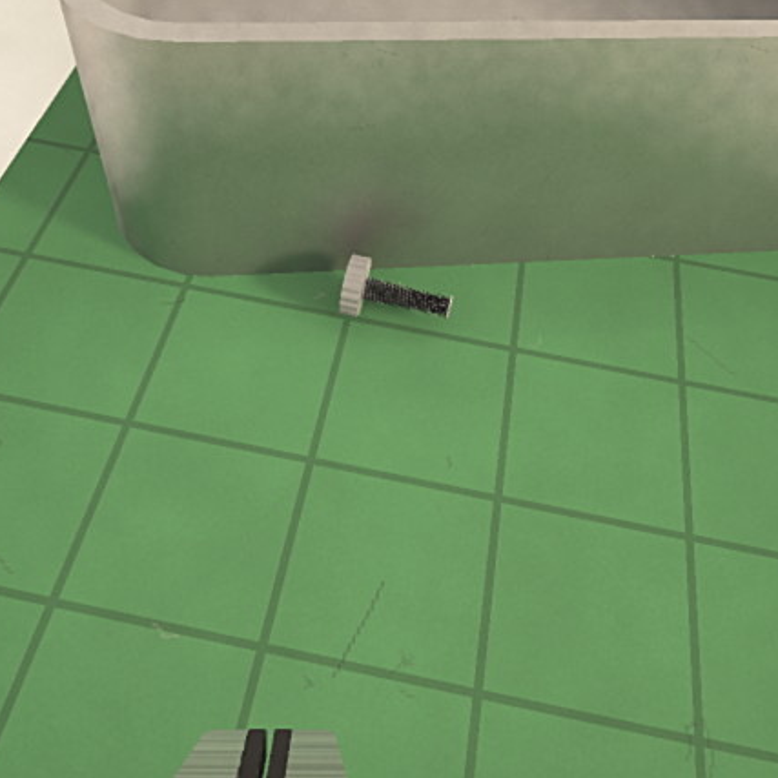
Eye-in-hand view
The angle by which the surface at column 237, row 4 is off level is 0°.
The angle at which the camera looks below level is 55°.
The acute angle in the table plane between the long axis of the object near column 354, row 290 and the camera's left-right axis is 12°.
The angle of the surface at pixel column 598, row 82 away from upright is 0°.
